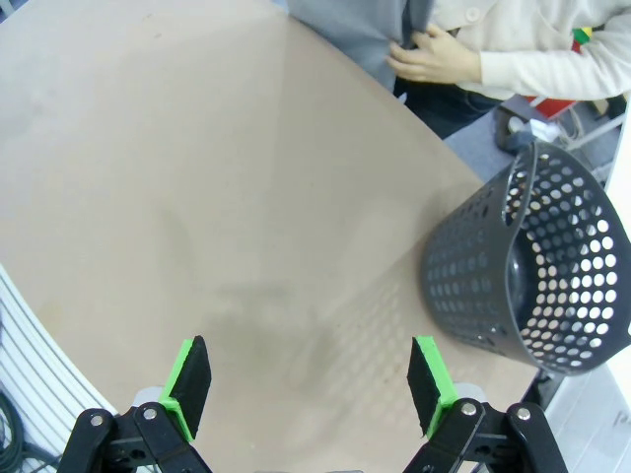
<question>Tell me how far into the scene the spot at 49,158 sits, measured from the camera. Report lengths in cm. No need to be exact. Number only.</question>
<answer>40</answer>
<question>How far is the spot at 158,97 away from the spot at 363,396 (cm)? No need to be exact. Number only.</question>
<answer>50</answer>
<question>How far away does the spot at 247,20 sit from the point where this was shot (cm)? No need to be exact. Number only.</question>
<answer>50</answer>
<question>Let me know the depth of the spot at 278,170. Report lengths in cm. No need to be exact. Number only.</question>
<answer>46</answer>
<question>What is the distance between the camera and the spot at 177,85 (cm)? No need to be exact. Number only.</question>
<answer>45</answer>
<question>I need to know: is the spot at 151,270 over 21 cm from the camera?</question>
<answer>yes</answer>
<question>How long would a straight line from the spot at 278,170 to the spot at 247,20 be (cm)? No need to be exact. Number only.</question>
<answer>28</answer>
